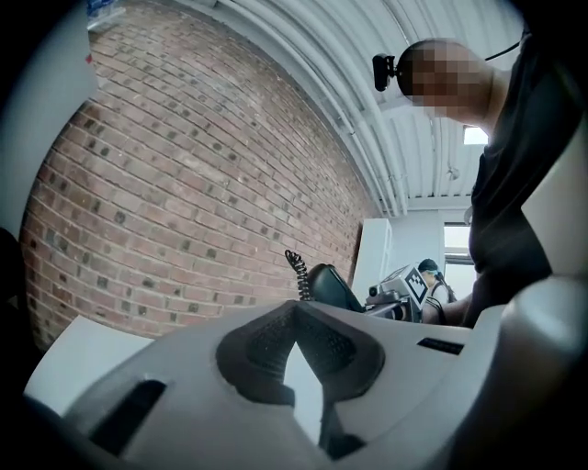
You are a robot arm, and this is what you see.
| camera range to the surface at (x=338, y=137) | 125 cm |
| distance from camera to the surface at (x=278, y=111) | 72 cm |
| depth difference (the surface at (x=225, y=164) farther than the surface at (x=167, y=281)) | 15 cm |
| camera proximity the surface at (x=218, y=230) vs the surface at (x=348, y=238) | the surface at (x=218, y=230) |
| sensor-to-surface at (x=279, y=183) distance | 75 cm |
